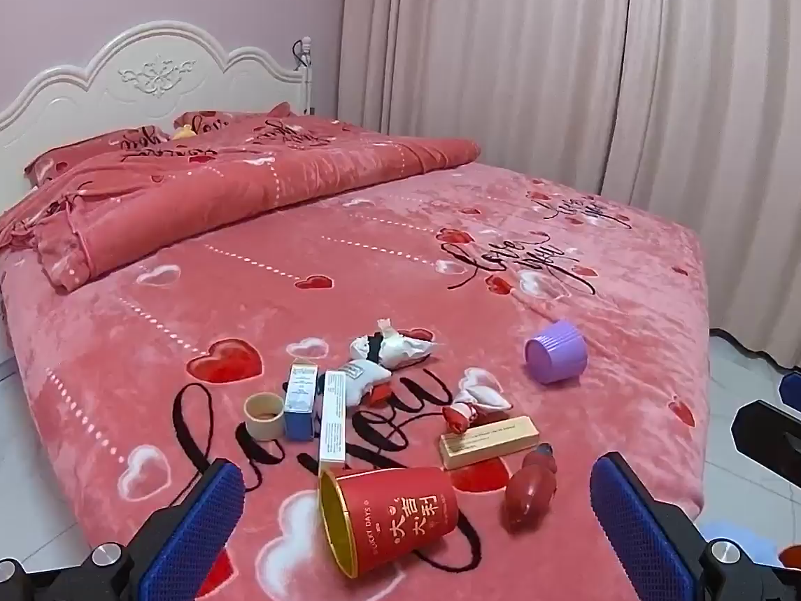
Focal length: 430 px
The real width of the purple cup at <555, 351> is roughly 7.3cm.
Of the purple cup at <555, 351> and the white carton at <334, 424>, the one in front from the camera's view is the white carton.
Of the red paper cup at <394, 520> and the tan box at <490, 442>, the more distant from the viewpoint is the tan box.
